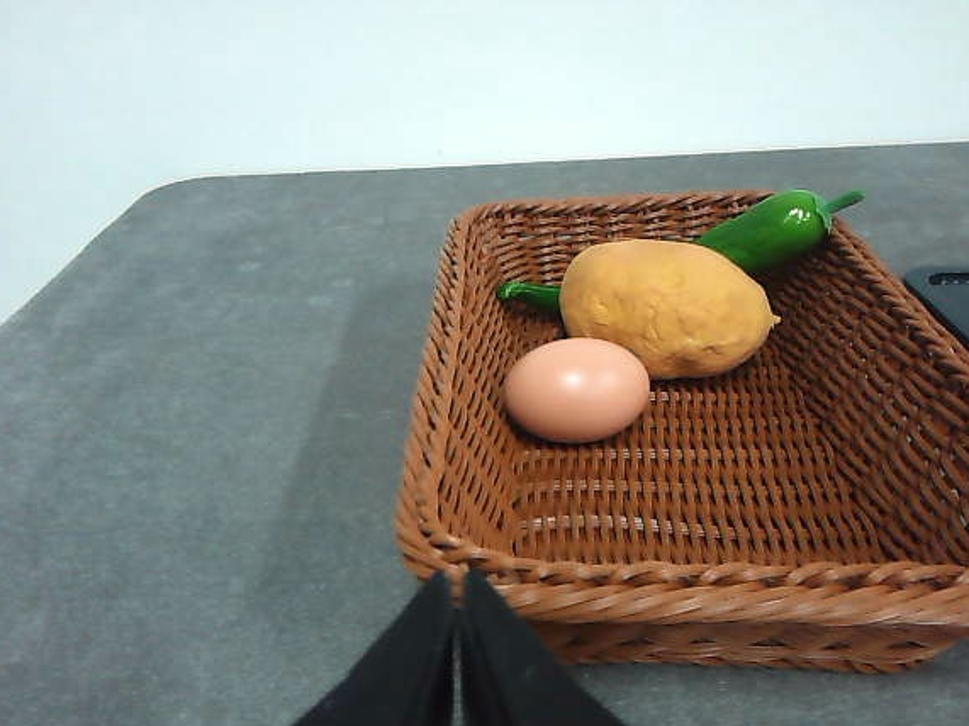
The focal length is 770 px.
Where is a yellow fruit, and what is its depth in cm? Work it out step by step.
Pixel: (676, 304)
Opposite edges: (575, 258), (754, 351)
Apparent span = sqrt((754 - 575)^2 + (351 - 258)^2) = 202 px
Physical span: about 9.0 cm
Depth = focal length * physical span / apparent span = 770 * 9.0 / 202 = 34.3 cm
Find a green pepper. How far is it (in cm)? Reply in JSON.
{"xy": [789, 221], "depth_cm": 36.7}
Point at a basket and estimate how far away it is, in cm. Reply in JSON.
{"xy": [786, 516], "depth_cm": 28.7}
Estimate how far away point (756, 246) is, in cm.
37.5
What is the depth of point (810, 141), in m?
0.700
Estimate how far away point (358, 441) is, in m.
0.354
